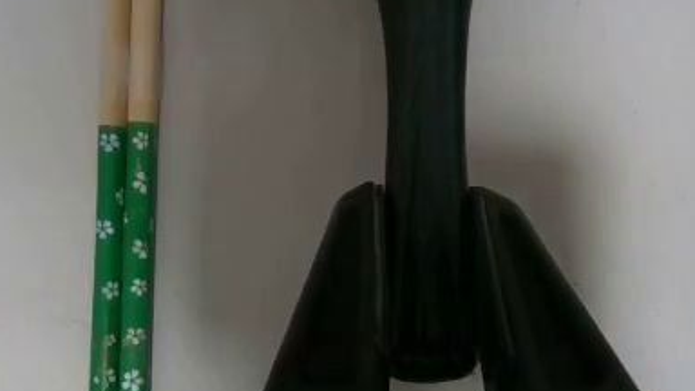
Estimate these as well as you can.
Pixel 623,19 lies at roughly 15.6 centimetres from the camera.
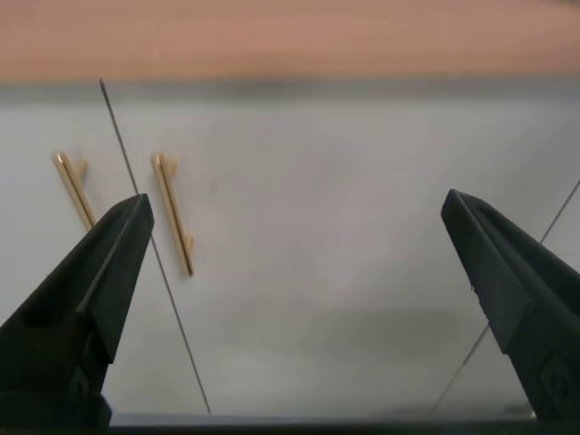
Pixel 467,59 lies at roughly 27.5 centimetres from the camera.
